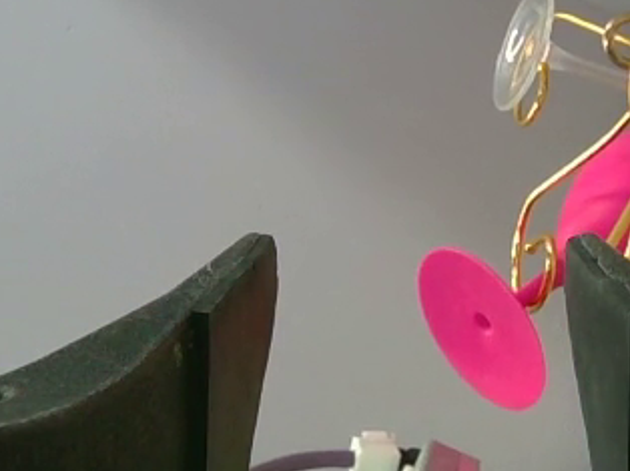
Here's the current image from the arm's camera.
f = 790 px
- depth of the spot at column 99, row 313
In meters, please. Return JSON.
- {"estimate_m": 0.849}
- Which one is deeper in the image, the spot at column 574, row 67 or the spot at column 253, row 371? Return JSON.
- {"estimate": "spot at column 574, row 67"}
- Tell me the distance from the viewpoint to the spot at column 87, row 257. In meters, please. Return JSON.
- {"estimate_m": 0.858}
